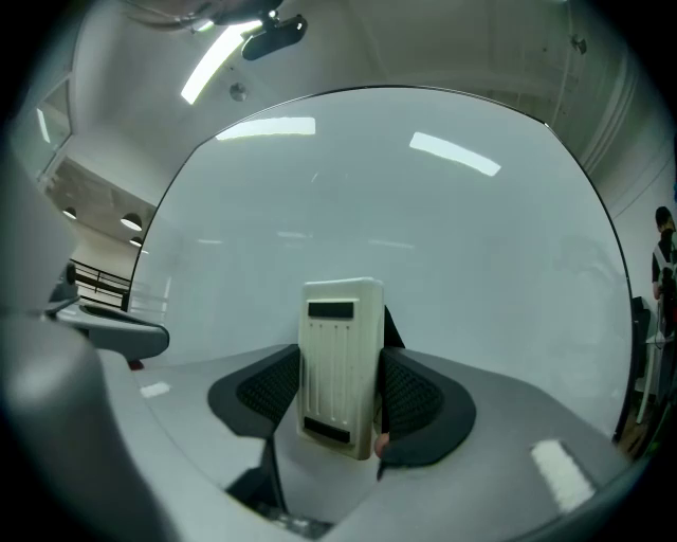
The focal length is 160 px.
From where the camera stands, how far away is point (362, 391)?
0.08m

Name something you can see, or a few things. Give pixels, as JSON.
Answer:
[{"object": "whiteboard", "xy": [423, 211]}, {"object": "eraser", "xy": [342, 340]}]

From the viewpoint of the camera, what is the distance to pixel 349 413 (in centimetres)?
7.9
